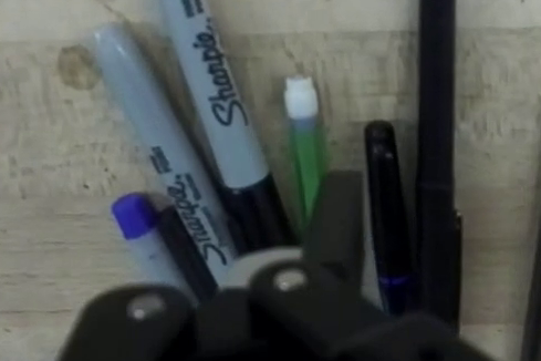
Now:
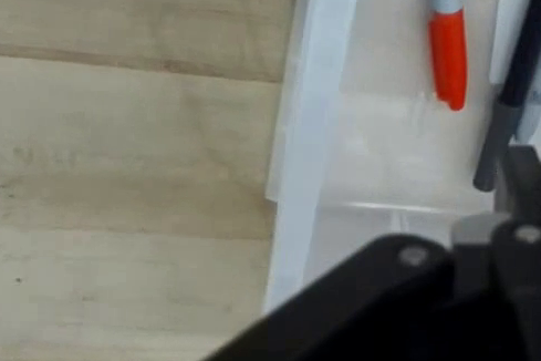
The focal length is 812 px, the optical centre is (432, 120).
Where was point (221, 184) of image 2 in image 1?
out of view
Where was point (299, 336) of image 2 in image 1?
on the gripper
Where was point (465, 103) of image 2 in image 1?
out of view
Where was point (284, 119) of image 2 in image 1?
out of view
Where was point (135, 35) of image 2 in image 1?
out of view
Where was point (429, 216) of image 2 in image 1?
out of view
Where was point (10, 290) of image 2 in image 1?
out of view
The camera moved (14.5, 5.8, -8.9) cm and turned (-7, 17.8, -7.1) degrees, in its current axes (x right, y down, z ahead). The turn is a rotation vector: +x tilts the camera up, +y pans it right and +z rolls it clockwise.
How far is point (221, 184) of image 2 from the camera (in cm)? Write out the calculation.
In image 1: out of view, so can't triangulate
Depth by eye ≈ 38.9 cm
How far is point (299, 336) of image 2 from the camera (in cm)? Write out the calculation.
In image 1: it moves with the camera, so can't triangulate
Depth by eye ≈ 10.1 cm
